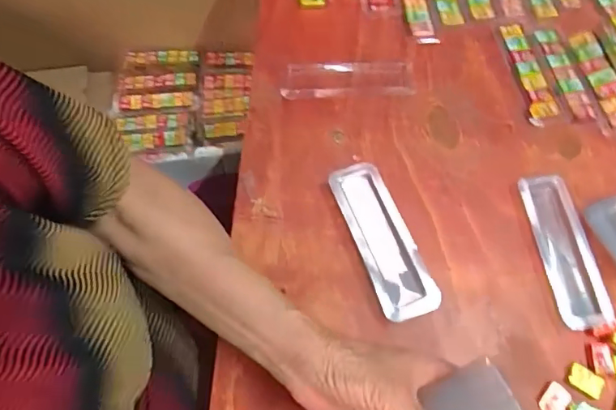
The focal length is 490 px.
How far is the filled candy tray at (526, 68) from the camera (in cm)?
52.5
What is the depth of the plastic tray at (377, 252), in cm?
43.0
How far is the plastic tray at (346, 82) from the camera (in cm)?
50.0
